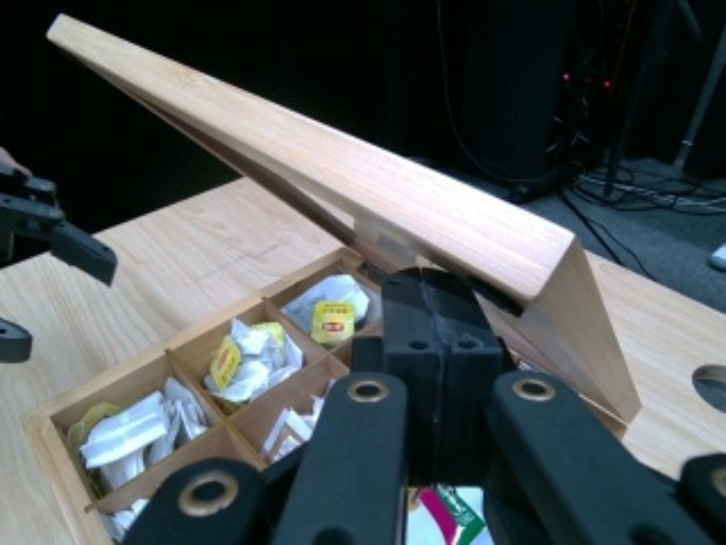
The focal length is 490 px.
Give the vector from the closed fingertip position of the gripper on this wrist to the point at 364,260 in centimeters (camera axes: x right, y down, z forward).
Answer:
(-1.2, -1.6, 25.4)

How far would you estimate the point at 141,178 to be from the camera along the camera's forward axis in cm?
106.3

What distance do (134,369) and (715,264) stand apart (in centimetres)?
166.7

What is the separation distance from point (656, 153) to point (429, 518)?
87.48 inches

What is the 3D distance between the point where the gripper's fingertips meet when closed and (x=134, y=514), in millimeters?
204

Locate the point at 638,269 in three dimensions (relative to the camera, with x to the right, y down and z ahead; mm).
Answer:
(836, -10, 1459)

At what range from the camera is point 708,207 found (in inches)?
67.23

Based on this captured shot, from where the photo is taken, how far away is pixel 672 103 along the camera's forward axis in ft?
6.11

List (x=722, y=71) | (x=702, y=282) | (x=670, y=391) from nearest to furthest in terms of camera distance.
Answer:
(x=670, y=391) → (x=702, y=282) → (x=722, y=71)

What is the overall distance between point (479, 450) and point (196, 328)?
0.887 ft

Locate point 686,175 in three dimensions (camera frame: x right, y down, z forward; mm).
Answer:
(1286, -383, 1903)

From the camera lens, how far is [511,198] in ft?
5.59

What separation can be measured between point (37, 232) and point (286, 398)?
170 mm

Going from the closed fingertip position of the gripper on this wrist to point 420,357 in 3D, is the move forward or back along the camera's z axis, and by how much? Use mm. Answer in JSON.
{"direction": "back", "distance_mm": 37}

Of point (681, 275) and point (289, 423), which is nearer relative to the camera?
point (289, 423)

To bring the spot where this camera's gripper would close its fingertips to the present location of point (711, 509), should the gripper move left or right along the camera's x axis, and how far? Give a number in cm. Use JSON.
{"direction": "right", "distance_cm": 2.2}

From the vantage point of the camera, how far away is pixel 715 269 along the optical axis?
1.45 meters

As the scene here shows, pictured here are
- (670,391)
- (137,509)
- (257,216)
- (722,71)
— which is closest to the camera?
(137,509)

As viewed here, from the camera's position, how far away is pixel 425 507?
22.7 centimetres

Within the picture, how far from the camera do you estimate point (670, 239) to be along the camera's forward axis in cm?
156.8

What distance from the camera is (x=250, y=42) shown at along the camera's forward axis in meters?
1.13

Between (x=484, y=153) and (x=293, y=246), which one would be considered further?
(x=484, y=153)

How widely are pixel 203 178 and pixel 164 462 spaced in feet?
3.36

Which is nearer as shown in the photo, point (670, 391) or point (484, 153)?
point (670, 391)

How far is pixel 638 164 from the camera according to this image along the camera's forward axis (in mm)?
1982

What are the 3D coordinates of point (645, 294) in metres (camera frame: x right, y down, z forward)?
(0.257, 0.020, 0.438)

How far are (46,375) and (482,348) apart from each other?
415 millimetres
